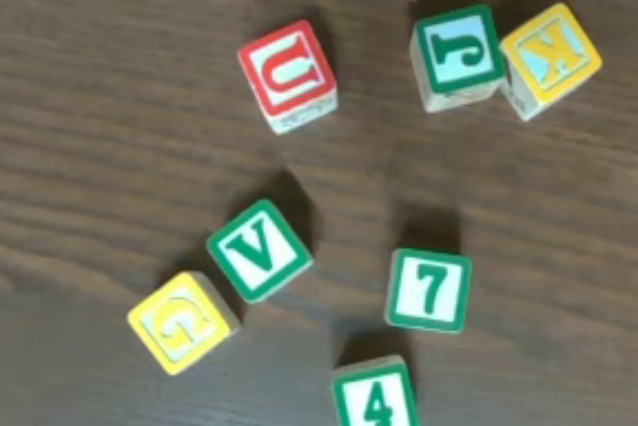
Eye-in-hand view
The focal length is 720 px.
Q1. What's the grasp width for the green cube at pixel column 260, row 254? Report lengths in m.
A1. 0.031 m

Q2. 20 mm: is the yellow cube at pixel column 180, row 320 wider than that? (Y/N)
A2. Y

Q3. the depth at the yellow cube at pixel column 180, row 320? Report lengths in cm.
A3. 27.9 cm

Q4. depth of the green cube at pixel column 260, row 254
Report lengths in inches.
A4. 11.0 in

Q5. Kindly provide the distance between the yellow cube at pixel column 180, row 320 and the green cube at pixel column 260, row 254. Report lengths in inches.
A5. 1.6 in

